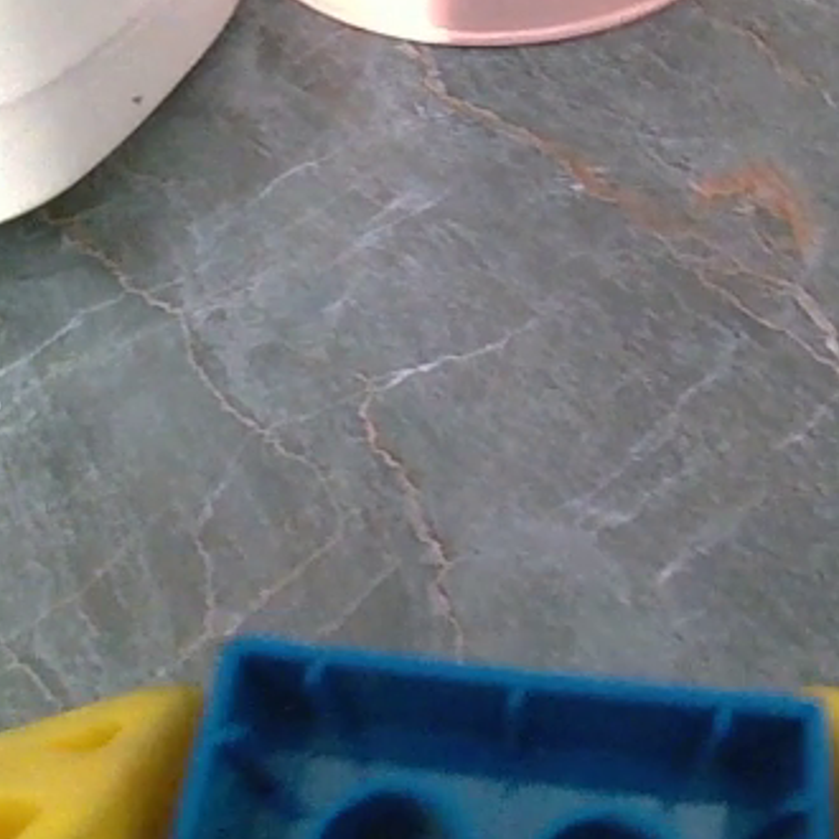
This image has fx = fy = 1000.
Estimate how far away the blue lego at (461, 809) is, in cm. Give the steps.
Physical size ≈ 5.0 cm
Edge pixels: (179, 809), (830, 809)
Apparent size = 830 - 179 = 651 px
Distance = focal length · physical size / apparent size = 1000 · 5.0 / 651 = 7.7 cm
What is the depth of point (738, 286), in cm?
13.0
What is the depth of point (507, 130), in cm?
14.7
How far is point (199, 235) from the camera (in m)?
0.136
